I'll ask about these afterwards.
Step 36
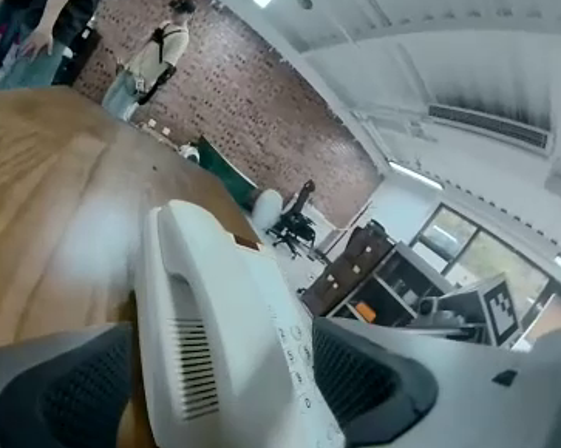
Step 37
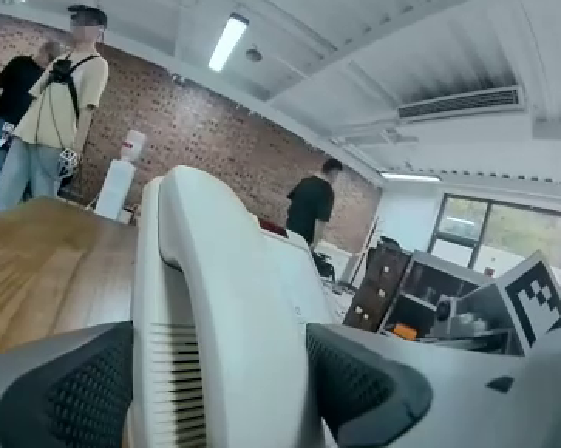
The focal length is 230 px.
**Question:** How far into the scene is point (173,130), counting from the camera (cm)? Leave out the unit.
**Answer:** 306

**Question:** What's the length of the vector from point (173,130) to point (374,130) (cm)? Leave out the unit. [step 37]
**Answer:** 289

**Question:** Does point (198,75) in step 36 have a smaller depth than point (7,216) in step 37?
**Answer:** No.

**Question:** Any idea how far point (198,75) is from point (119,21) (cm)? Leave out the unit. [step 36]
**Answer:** 140

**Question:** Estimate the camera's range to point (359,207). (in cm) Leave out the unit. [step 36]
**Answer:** 514

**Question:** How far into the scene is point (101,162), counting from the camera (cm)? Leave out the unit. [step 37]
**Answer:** 271

